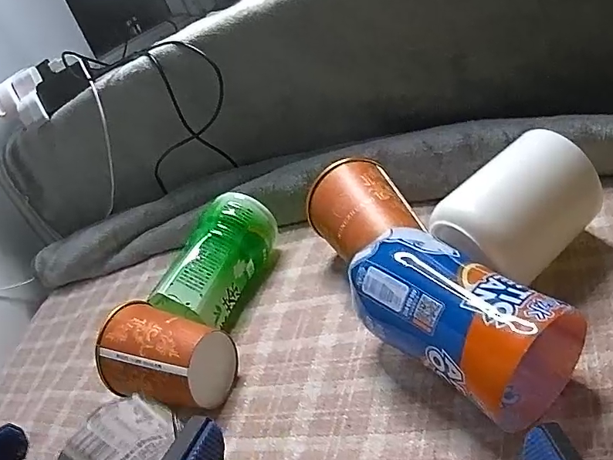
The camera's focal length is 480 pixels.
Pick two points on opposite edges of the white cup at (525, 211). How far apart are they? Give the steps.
Actual size ≈ 6.7 cm
Edges: (482, 168), (564, 249)
Size in the image = √((564 - 482)² + (249 - 168)²) = 115 px
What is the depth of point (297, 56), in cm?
35.3
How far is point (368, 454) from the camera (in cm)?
23.8
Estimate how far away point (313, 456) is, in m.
0.249
